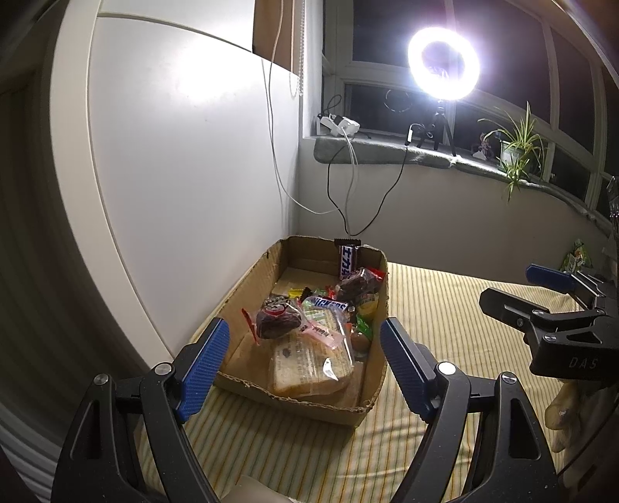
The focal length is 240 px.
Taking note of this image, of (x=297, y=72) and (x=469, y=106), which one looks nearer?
(x=297, y=72)

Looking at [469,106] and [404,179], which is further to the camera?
[469,106]

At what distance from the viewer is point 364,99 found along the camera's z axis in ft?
3.826

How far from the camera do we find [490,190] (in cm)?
56.6

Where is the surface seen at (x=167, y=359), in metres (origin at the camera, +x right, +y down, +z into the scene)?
(-0.168, 0.124, 0.236)

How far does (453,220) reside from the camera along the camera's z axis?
65.3cm

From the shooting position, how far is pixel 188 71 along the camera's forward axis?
18.9 cm

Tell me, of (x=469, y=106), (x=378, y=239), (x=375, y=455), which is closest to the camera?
(x=375, y=455)

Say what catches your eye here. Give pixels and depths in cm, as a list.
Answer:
- box (306, 402): 15.7 cm
- snacks (312, 331): 24.3 cm
- bar (347, 261): 35.3 cm

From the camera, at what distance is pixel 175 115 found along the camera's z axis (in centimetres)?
19.9

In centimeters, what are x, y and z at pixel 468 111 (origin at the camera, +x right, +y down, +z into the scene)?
(97.1, -86.7, 96.6)

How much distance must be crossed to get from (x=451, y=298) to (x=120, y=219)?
46.7cm

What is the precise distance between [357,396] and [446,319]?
0.637 ft

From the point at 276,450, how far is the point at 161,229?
253 millimetres

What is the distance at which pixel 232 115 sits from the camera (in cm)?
30.9

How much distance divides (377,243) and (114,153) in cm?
74.5

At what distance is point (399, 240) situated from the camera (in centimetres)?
73.9

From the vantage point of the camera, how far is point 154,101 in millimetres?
161
